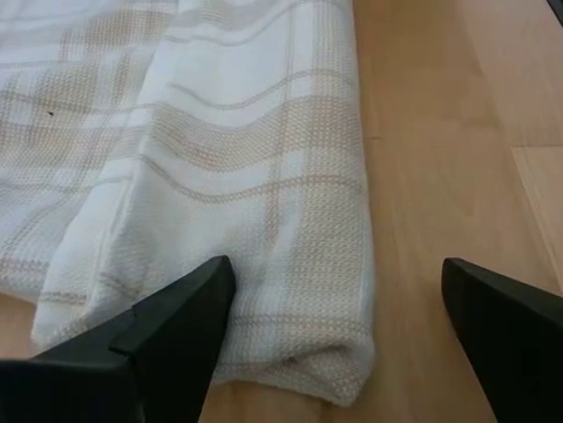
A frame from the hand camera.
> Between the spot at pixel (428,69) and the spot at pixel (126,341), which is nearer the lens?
the spot at pixel (126,341)
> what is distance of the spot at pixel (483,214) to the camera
113 mm
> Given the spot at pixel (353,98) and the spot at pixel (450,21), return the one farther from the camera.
the spot at pixel (450,21)
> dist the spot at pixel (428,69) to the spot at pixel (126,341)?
144 mm
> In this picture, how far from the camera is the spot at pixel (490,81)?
144 mm
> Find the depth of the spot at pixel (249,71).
146 mm
